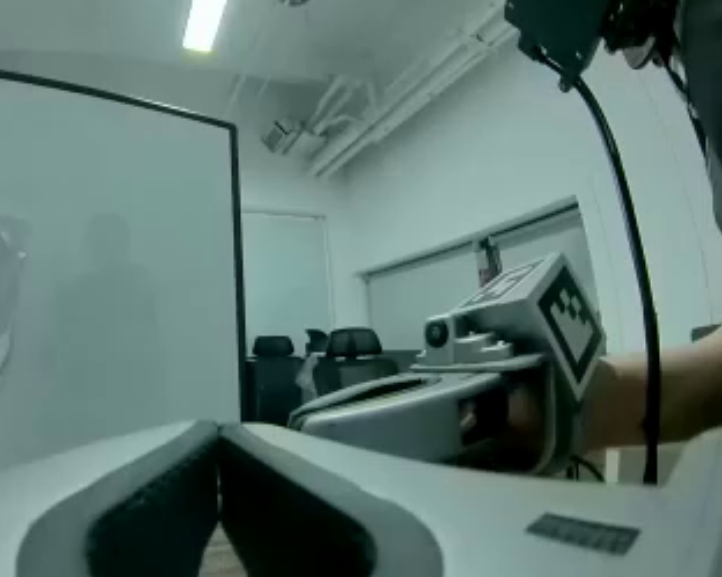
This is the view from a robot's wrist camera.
distance from camera to pixel (5, 385)? Around 32 centimetres.
Can you tell if pixel (89, 186) is more than 20 centimetres away from the camera? True or false? True.
Which has more distance from the camera: pixel (79, 351) or pixel (186, 295)? Pixel (186, 295).
Where along the depth axis is pixel (366, 483), counting from the camera? Around 7 centimetres.
What's the range from the camera to pixel (28, 395)? Around 35 centimetres.
Need depth of pixel (86, 290) from the camera. Around 43 centimetres.
need distance pixel (89, 186) to pixel (79, 351) Around 29 centimetres.
Distance, pixel (86, 290) to pixel (366, 483)? Around 56 centimetres.
